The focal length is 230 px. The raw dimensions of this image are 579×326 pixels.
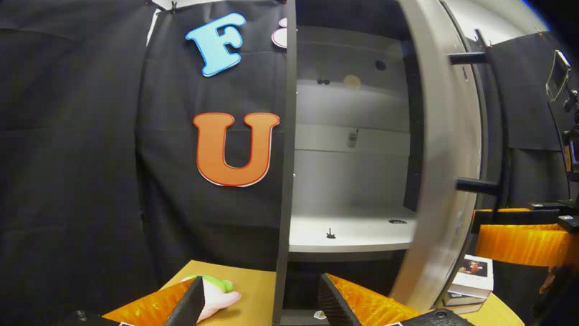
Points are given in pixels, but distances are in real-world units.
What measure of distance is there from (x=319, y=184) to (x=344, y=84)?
275 millimetres

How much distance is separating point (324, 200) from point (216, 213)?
41.6 cm

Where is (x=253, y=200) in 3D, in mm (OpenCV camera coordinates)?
(-121, 142, 752)

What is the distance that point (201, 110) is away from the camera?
77.7cm

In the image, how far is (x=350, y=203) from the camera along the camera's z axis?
530 mm

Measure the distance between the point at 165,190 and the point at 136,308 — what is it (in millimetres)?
771

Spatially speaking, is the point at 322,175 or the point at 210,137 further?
the point at 210,137

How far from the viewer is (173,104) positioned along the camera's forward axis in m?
0.78

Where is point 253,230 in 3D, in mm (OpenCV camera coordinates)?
(-124, 266, 759)

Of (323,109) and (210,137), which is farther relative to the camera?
(210,137)

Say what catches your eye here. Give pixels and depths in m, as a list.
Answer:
- open cabinet (349, 155): 0.521 m

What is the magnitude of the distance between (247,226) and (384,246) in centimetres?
54.7

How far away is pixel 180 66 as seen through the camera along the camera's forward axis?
78.7cm

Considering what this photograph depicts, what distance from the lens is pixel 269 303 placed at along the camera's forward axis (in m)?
0.49

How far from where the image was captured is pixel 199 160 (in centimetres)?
75.5

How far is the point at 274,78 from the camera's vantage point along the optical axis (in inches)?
30.56

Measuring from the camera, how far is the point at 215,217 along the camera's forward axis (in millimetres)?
753

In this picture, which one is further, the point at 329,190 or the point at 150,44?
the point at 150,44
